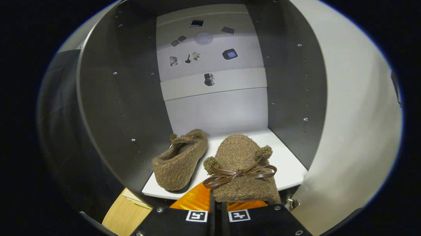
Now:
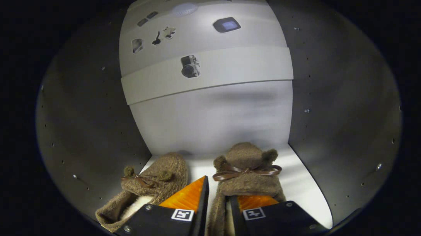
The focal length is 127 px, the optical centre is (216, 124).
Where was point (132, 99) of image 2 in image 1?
[169, 97]
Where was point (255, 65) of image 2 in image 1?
[245, 80]
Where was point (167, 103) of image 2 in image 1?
[194, 100]
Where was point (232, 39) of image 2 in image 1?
[233, 64]
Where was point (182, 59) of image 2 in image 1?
[205, 75]
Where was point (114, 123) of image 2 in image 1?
[157, 110]
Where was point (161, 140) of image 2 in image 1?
[185, 125]
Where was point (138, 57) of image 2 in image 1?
[174, 70]
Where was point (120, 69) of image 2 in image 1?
[159, 76]
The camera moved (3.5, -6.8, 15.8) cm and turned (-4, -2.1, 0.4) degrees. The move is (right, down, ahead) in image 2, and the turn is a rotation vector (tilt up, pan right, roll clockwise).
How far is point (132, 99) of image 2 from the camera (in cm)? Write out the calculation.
Same point in image 1: (169, 97)
Lens distortion: too large to triangulate
Estimated depth: about 21.9 cm
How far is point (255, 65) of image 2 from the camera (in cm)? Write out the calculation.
Same point in image 1: (245, 80)
Lens distortion: too large to triangulate
Estimated depth: about 18.3 cm
